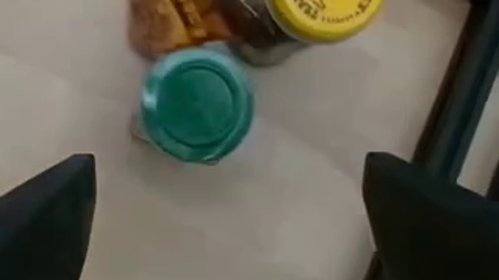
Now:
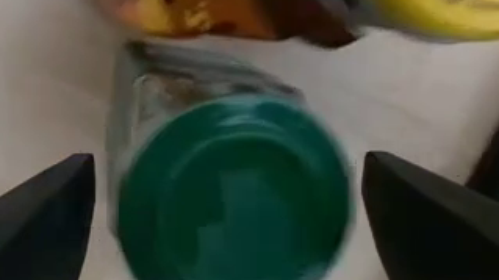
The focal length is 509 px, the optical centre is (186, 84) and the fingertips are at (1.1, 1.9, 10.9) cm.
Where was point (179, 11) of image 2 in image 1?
[191, 30]
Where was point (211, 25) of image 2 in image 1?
[205, 35]
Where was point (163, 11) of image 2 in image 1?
[184, 31]
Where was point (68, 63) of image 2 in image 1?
[118, 89]
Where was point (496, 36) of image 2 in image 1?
[342, 36]
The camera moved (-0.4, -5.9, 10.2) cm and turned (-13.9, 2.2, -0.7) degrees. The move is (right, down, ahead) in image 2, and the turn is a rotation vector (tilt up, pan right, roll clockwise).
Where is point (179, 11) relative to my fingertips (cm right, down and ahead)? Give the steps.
In image 1: (191, 30)
Lens distortion: small
Without the rotation = (191, 30) rotated by (13.9, -2.2, 0.7) degrees = (173, -101)
Disparity in y = -101 - 11 = -112 px
Pixels from centre = -101 - 84 = -185 px
Depth = (focal length * move down - pixels from centre * move ahead) / disparity = (509 * (-5.9) - (-185) * 10.2) / (-112) = (-3003.1 - (-1887)) / (-112) = -1116.1 / (-112) = 10.0 cm
Right of the camera = (x - centre x) * depth / focal length = (179 - 186) * 10.0 / 509 = -0.1 cm
Down from the camera = (y - centre y) * depth / focal length = (11 - 84) * 10.0 / 509 = -1.4 cm
From the fingertips = (right, down, depth) - fingertips = (-0.1, -1.4, 10.0) - (1.1, 1.9, 10.9) = (-1.2, -3.3, -0.9) cm
Is that point where the fingertips would close? no
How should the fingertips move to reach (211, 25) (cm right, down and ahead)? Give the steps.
In image 1: (205, 35)
Lens distortion: small
Without the rotation = (205, 35) rotated by (13.9, -2.2, 0.7) degrees = (187, -95)
Disparity in y = -95 - 25 = -120 px
Pixels from centre = -95 - 84 = -179 px
Depth = (focal length * move down - pixels from centre * move ahead) / disparity = (509 * (-5.9) - (-179) * 10.2) / (-120) = (-3003.1 - (-1825.8)) / (-120) = -1177.3 / (-120) = 9.8 cm
Right of the camera = (x - centre x) * depth / focal length = (211 - 186) * 9.8 / 509 = 0.5 cm
Down from the camera = (y - centre y) * depth / focal length = (25 - 84) * 9.8 / 509 = -1.1 cm
From the fingertips = (right, down, depth) - fingertips = (0.5, -1.1, 9.8) - (1.1, 1.9, 10.9) = (-0.6, -3.0, -1.1) cm
Is that point where the fingertips would close? no
